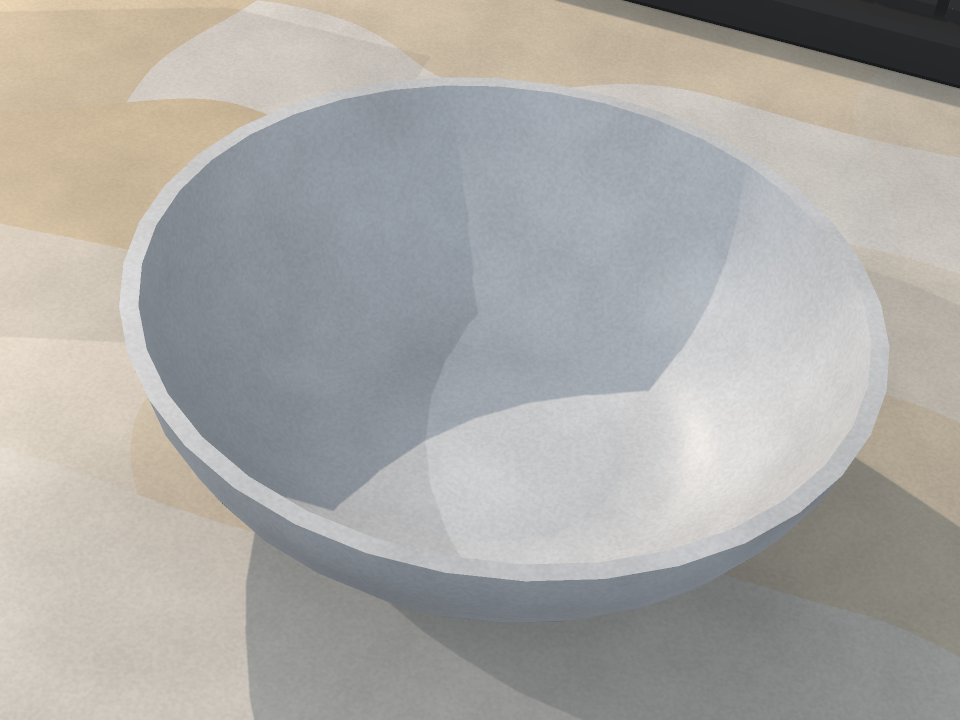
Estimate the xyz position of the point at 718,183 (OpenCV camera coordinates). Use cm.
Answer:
(4.6, -3.4, 29.4)

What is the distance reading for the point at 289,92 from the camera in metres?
0.367

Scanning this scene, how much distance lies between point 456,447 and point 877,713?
0.086 meters

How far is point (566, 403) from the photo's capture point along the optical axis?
0.949 feet

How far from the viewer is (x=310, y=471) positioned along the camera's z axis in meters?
0.270

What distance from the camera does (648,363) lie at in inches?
11.66

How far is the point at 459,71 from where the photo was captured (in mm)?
380

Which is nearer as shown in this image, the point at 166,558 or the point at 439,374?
the point at 166,558

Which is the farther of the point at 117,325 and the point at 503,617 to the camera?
the point at 117,325

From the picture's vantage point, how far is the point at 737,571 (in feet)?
0.878

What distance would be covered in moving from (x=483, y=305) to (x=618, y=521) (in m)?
0.060

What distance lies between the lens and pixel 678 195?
299 mm

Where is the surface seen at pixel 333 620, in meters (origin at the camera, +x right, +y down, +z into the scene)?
(-0.024, 0.043, 0.252)

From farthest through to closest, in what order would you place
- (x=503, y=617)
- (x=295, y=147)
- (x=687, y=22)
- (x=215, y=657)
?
(x=687, y=22), (x=295, y=147), (x=215, y=657), (x=503, y=617)

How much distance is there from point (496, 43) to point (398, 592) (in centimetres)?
20.7

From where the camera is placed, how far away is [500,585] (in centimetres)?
21.1

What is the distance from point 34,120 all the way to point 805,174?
17.9cm

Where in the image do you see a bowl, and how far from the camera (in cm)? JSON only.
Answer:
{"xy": [502, 345], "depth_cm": 30.0}
